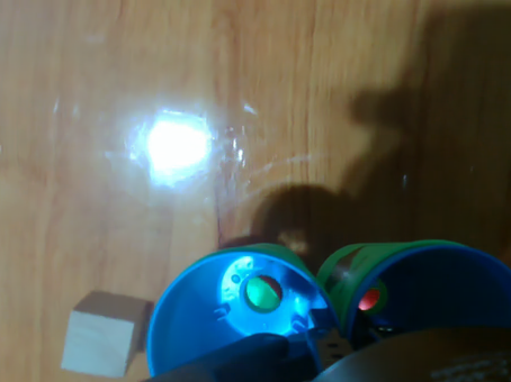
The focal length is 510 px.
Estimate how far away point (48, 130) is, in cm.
41.5
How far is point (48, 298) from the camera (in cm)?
43.5
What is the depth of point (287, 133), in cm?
41.7
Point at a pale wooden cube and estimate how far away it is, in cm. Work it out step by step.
Position in the image: (107, 318)
Edge pixels: (97, 374), (113, 294)
Apparent span = √((113 − 97)² + (374 − 294)²) = 82 px
Actual span ≈ 6.4 cm
Distance from the camera = focal length × actual span / apparent span = 510 × 6.4 / 82 = 39.8 cm
